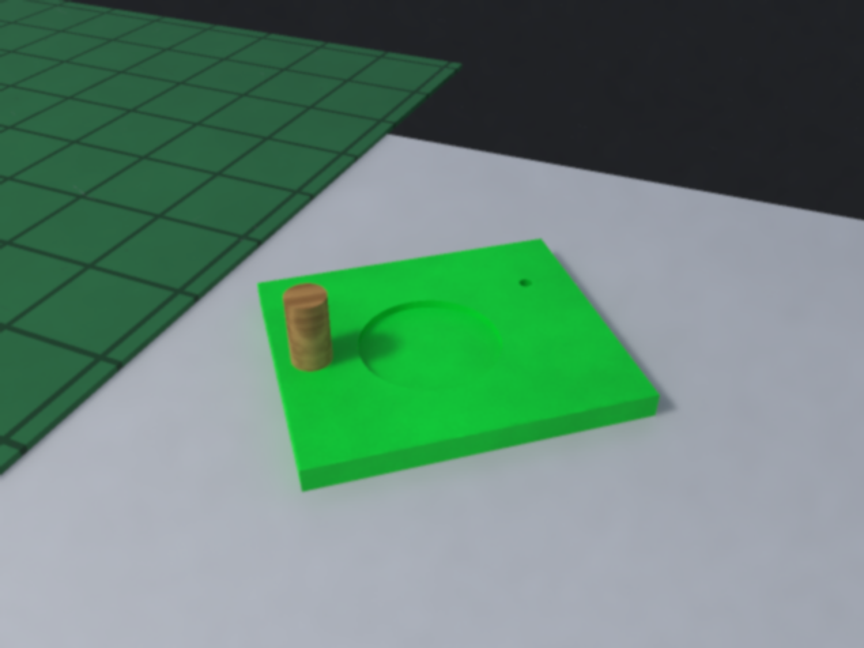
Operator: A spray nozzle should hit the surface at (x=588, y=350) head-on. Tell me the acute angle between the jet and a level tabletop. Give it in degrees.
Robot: 90 deg
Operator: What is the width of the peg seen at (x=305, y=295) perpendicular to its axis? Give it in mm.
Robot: 14 millimeters
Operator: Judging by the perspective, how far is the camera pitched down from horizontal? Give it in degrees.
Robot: 37 deg
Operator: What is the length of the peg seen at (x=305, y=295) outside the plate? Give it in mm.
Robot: 25 millimeters
